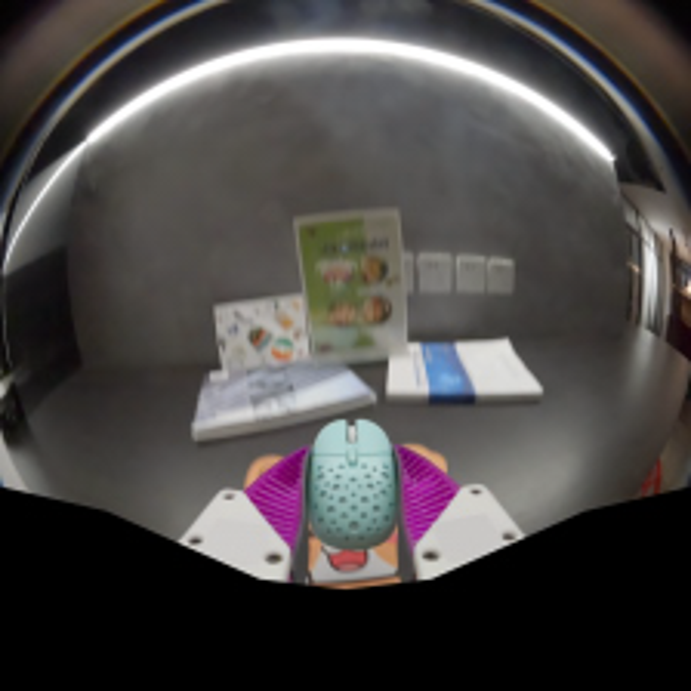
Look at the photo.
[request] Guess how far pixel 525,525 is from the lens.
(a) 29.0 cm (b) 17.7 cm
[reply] b
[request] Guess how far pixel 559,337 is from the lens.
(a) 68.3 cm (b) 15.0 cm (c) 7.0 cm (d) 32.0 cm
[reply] a
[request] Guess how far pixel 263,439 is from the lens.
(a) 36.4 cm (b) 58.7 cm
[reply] a
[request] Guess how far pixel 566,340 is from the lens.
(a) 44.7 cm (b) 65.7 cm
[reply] b
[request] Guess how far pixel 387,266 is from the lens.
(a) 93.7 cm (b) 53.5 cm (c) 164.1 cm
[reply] b
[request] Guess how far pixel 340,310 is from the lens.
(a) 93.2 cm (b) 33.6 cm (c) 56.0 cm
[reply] c
